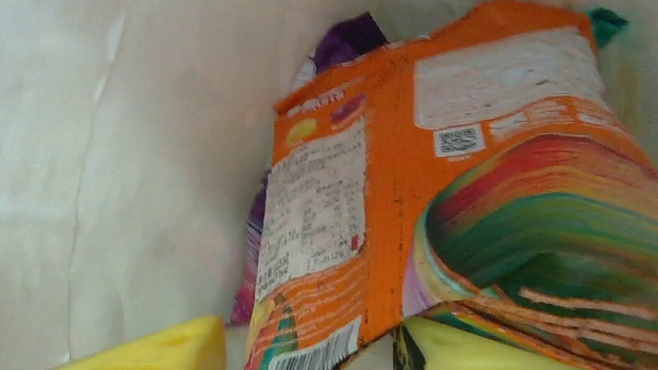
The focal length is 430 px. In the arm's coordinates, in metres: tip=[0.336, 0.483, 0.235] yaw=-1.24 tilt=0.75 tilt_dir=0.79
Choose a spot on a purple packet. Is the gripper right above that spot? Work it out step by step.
Purple packet: pixel (339, 43)
Spot straight below the gripper: (326, 330)
Error right in the picture ≈ -0.017 m (as if seen from straight overhead; perspective puts the point's pixel right of the landing spot)
Error up in the picture ≈ 0.114 m
Picture right, in the arm's axes = (cos(yaw), sin(yaw)) = (cos(-1.24), sin(-1.24)) = (0.325, -0.946)
Picture up, in the arm's axes = (-sin(yaw), cos(yaw)) = (0.946, 0.325)
Move = error right · picture right + error up · picture up = -0.017 · (0.325, -0.946) + 0.114 · (0.946, 0.325) = (0.102, 0.053) m
Target = tip + move = (0.336, 0.483) + (0.102, 0.053) = (0.438, 0.536) m
Distance to move = √(0.102² + 0.053²) = 0.115 m
Lined up (within 0.02 m)? 0.115 ≥ 0.02, so no
